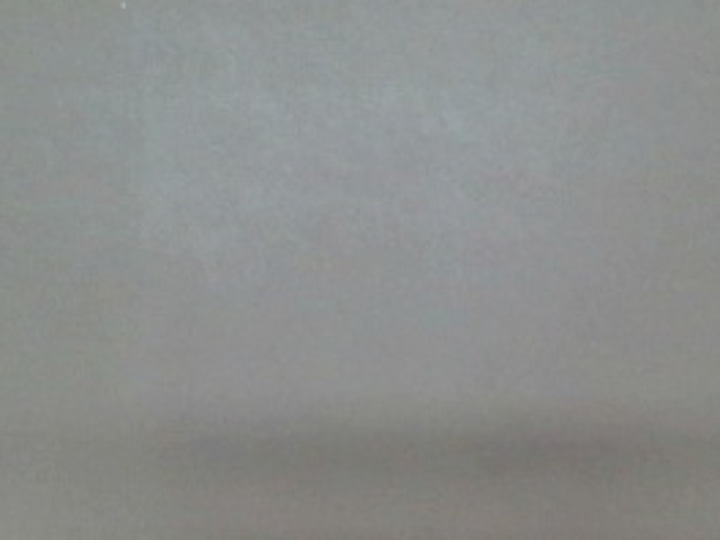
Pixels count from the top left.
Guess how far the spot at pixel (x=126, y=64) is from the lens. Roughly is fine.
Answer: About 0.54m.
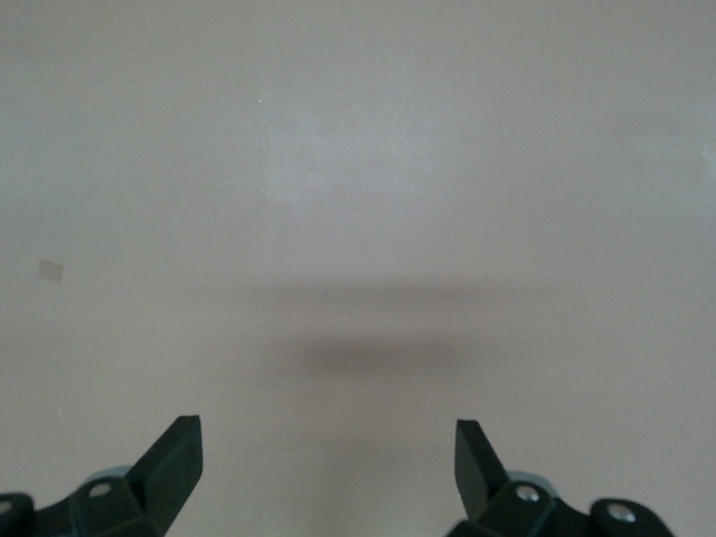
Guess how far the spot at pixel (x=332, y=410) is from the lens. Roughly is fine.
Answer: About 0.58m.
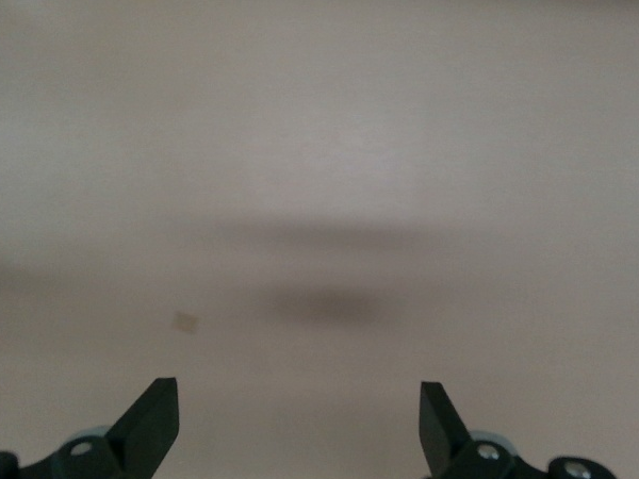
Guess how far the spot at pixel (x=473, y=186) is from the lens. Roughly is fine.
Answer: About 0.47m.
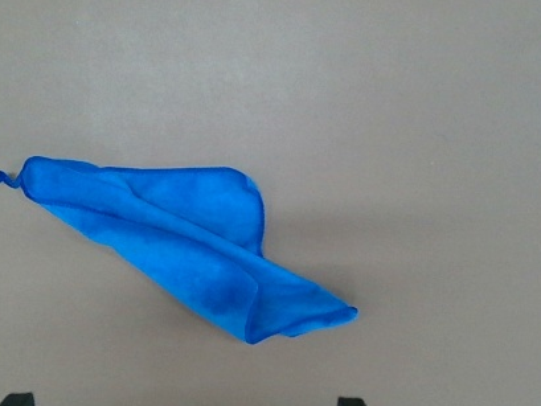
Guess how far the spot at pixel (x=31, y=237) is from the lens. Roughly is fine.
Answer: About 0.53m.
